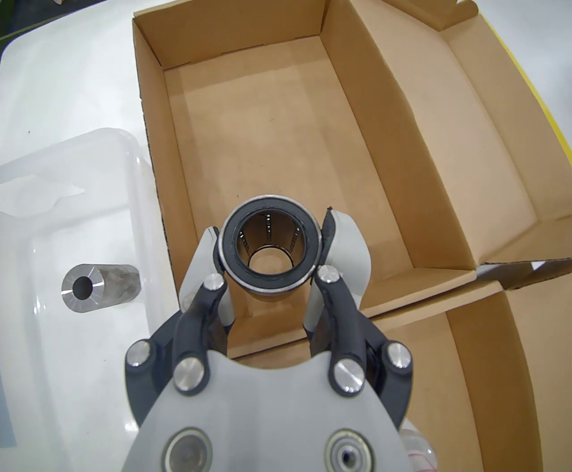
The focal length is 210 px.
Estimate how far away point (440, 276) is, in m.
0.16
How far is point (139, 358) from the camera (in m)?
0.07
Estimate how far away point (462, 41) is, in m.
0.27
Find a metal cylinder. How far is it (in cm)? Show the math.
Position in the image: (90, 287)
Edges: (100, 264), (100, 308)
Apparent size = 308 - 264 = 44 px
True size ≈ 3.4 cm
Distance = focal length · true size / apparent size = 210 · 3.4 / 44 = 16.2 cm
